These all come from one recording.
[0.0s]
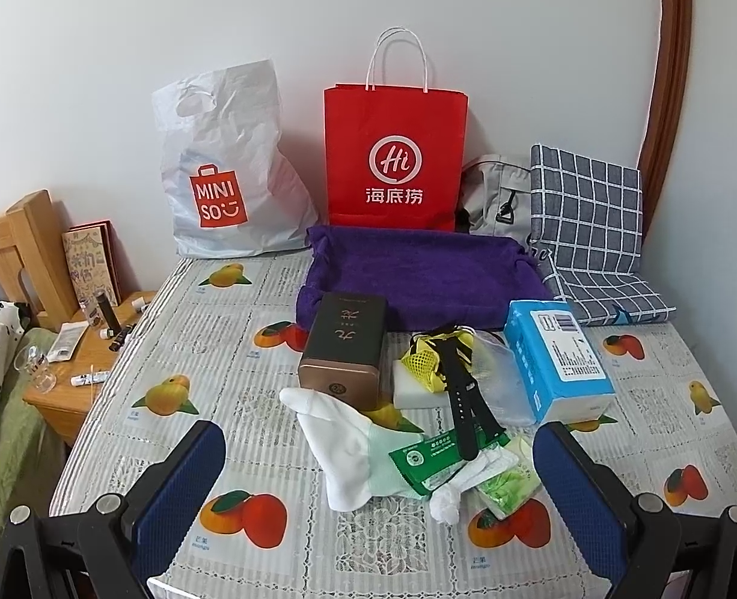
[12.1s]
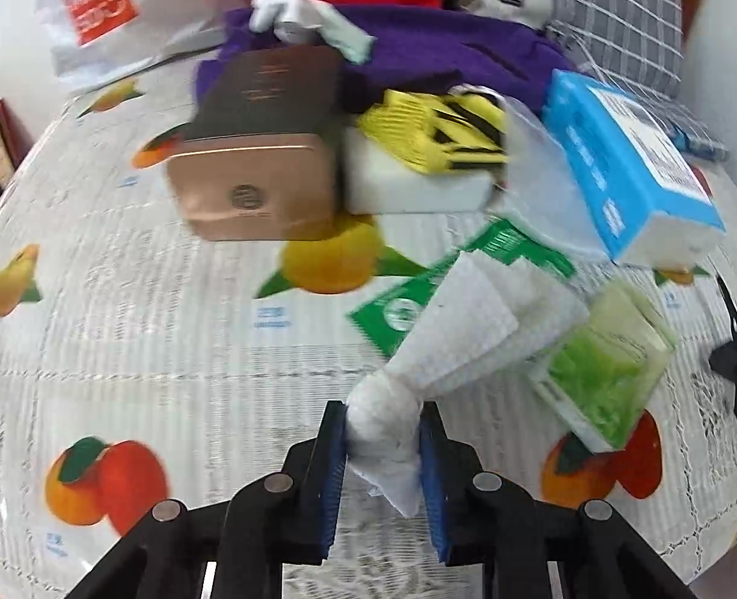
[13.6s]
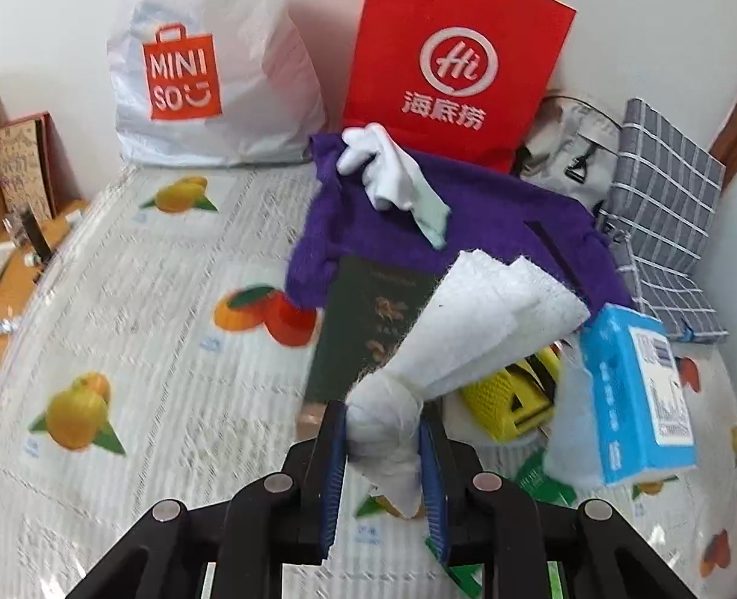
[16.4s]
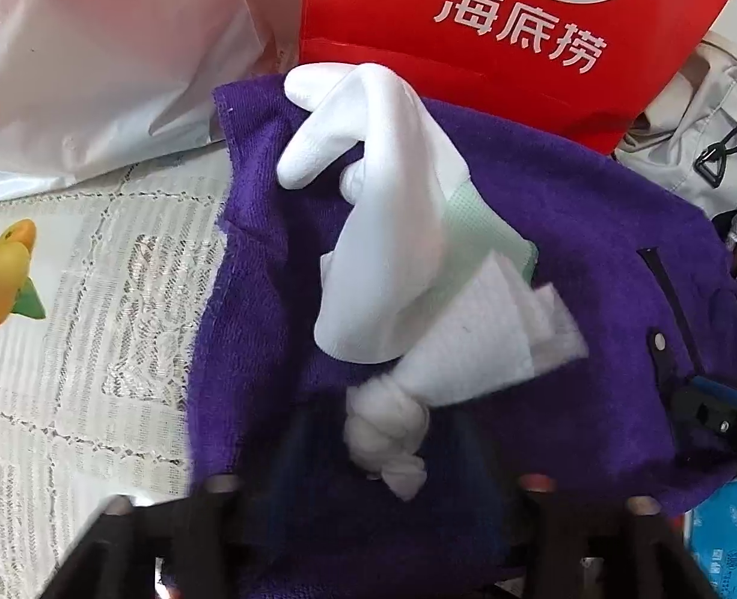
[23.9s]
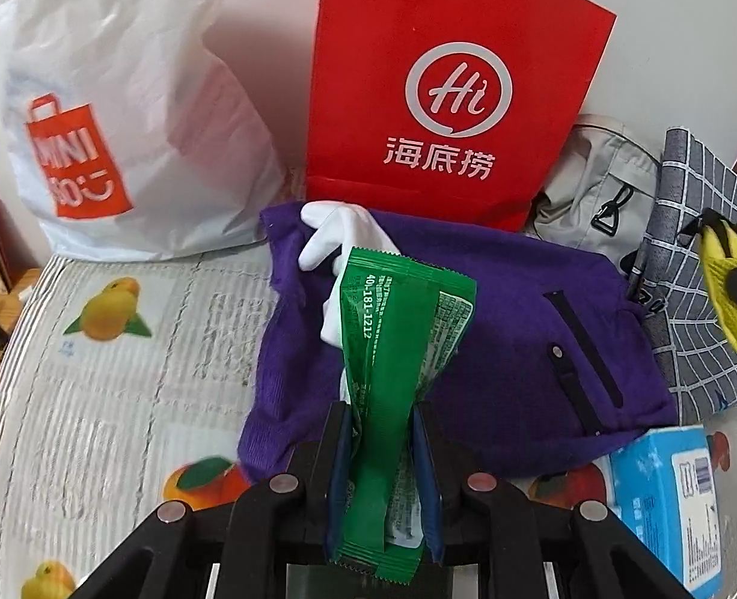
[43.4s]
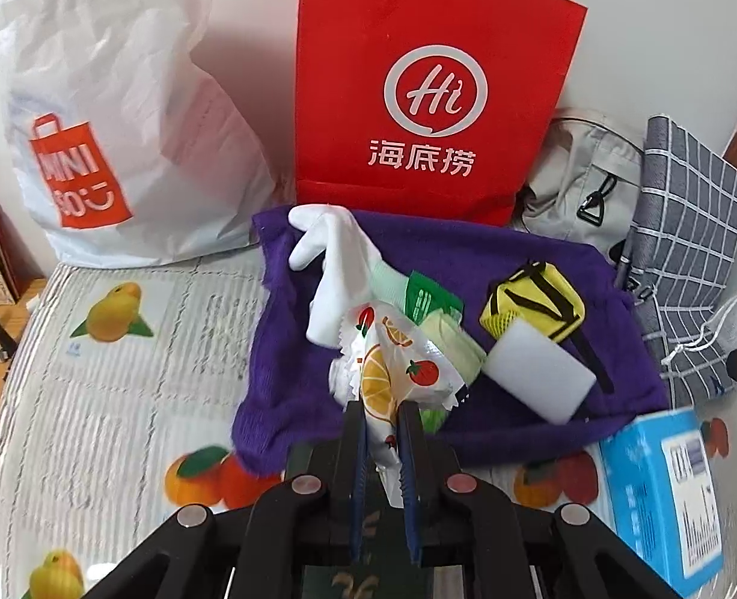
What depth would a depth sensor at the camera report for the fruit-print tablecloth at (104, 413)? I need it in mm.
It's about 220 mm away.
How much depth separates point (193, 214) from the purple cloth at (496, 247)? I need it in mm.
88 mm.
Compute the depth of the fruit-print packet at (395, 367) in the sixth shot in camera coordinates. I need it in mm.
It's roughly 125 mm from the lens.
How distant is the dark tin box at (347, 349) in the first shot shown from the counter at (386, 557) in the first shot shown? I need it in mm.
~203 mm
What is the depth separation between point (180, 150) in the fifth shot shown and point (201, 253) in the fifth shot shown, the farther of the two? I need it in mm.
Point (201, 253) in the fifth shot shown is 111 mm farther back.
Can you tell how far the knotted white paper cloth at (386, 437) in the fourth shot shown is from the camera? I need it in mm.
I'd say 118 mm.
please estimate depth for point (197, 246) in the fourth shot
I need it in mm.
Roughly 155 mm from the viewpoint.
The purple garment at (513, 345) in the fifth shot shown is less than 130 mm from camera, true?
no
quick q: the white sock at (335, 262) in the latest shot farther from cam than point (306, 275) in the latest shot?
no
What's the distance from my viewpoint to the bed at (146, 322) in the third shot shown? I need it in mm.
Somewhere near 255 mm.
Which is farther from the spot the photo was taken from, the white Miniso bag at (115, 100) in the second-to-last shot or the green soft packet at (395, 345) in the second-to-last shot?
The white Miniso bag is farther.
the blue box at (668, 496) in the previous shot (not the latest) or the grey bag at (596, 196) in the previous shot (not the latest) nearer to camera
Should be the blue box.
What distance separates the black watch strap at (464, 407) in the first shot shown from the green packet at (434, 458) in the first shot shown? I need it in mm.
I get 60 mm.
